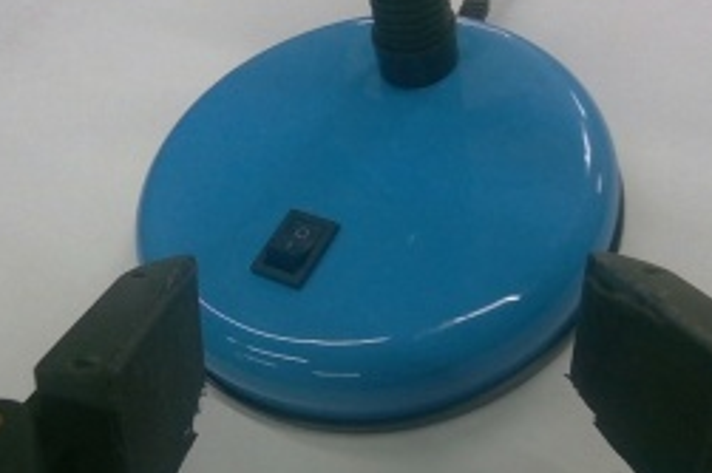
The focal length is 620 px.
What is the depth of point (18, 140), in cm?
24.9
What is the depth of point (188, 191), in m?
0.18
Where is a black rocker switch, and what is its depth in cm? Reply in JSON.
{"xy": [302, 239], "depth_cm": 16.0}
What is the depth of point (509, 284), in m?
0.15
